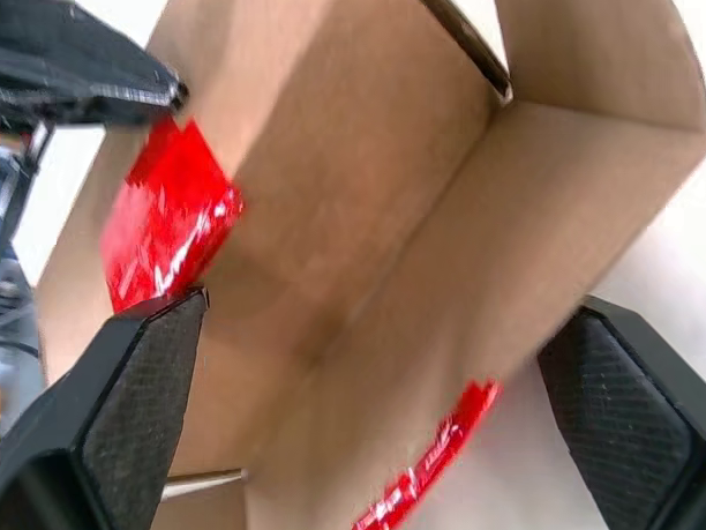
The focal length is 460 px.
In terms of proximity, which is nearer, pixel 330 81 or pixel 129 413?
pixel 129 413

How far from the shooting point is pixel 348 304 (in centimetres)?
13.1

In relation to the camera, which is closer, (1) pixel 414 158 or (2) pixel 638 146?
(2) pixel 638 146

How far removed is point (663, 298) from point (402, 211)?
0.062 m

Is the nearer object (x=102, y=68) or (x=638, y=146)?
(x=638, y=146)

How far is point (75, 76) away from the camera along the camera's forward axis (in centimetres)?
11.1

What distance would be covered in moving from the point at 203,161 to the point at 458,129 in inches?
2.50

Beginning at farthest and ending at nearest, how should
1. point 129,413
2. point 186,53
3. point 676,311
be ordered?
point 186,53
point 676,311
point 129,413

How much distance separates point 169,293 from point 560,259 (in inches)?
3.04

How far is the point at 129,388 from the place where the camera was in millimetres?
63

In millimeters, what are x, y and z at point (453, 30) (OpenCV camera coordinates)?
(23, -53, 103)

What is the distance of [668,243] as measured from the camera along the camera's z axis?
0.089m

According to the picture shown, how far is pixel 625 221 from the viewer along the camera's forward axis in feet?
0.245

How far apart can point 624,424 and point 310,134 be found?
0.077 meters

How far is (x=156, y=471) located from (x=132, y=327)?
2.4cm

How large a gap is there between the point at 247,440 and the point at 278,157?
0.289 feet

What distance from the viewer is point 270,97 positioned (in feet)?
0.292

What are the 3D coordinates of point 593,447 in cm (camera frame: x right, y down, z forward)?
(3.9, 3.0, 7.4)

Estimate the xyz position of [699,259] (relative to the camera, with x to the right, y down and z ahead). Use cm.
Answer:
(6.5, -0.1, 8.5)

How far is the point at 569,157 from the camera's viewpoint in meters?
0.090

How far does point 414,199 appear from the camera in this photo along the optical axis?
122 mm

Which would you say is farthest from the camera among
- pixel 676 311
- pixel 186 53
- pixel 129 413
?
pixel 186 53

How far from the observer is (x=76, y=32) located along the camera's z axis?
0.111 m
